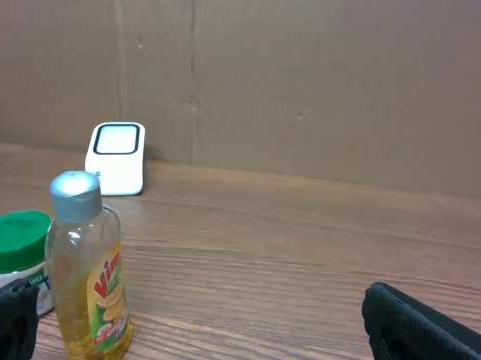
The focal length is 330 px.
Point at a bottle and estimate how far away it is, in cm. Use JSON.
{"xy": [83, 251], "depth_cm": 21.3}
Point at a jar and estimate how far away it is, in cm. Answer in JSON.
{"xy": [9, 238], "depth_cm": 27.9}
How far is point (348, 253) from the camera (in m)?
0.408
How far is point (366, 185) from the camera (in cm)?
58.7
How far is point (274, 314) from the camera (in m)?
0.317
